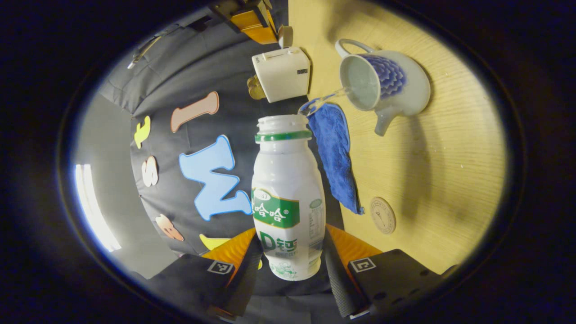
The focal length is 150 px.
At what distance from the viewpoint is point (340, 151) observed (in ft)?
1.209

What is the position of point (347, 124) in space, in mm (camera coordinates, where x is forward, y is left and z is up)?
(319, -146, 111)

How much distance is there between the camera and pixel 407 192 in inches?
6.99

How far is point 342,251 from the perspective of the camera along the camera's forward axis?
0.276 feet

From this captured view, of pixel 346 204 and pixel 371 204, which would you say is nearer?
pixel 371 204

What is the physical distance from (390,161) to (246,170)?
50.2 centimetres

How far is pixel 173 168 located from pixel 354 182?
32.49 inches

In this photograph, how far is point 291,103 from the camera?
1.786ft

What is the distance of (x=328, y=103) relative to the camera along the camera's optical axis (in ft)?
1.194

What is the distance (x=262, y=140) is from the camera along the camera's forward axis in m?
0.095

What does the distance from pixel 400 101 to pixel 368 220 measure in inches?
15.00

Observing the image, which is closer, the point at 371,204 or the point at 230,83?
the point at 371,204

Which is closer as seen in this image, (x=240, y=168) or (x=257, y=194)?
(x=257, y=194)

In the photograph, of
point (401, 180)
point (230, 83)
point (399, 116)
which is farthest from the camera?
point (230, 83)

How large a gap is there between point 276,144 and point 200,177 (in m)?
0.628

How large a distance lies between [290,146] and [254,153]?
48.9cm

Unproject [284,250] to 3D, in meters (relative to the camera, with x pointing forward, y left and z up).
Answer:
(0.098, 0.003, -0.080)

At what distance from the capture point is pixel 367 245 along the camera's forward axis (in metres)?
0.084

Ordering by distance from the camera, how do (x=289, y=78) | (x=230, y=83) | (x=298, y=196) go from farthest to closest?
(x=230, y=83)
(x=289, y=78)
(x=298, y=196)

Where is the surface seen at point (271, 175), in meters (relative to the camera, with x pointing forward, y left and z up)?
(0.093, 0.011, -0.008)

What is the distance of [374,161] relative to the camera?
26.3cm

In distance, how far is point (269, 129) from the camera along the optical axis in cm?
9.3

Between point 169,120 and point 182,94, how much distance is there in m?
0.180
